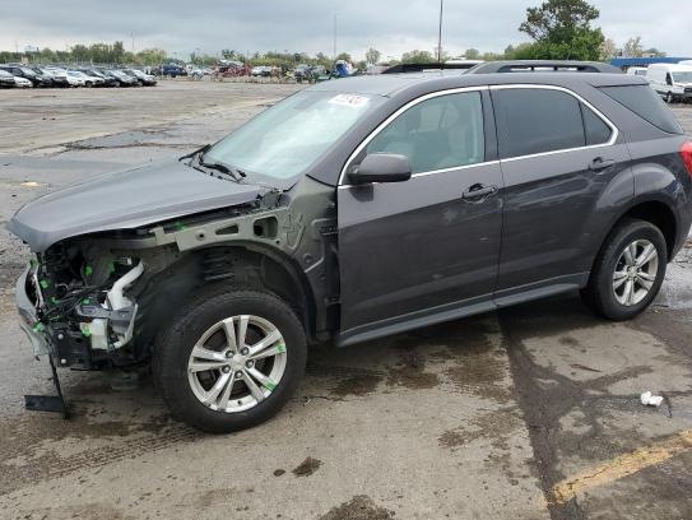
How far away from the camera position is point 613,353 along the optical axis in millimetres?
4554

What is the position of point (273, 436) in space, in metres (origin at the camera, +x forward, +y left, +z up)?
(3.57, 0.38, -0.93)

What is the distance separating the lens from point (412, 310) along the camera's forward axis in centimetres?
407

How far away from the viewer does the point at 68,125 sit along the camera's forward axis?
21531mm

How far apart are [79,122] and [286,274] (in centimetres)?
2107

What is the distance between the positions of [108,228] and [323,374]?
168cm

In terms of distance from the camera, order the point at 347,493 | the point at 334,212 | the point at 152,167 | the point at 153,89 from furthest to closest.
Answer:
1. the point at 153,89
2. the point at 152,167
3. the point at 334,212
4. the point at 347,493

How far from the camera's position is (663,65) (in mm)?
38781

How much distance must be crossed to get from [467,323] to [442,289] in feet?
3.54

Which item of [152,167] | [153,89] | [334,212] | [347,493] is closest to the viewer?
[347,493]

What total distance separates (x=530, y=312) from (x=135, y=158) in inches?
418

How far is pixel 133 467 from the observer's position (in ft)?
10.9

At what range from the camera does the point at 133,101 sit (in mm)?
36430

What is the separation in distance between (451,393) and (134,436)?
1.81 m

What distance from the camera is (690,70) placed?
37.7 meters

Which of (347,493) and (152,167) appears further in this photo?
(152,167)

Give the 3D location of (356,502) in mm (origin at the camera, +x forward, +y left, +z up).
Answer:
(3000, -46, -1087)

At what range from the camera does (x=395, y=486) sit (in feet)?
10.2

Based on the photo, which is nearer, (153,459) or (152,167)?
(153,459)

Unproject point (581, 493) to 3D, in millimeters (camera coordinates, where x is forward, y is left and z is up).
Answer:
(3017, -1072, -1063)

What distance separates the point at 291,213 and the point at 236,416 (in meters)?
1.11

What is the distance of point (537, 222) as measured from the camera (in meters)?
4.38

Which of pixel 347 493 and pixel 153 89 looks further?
pixel 153 89
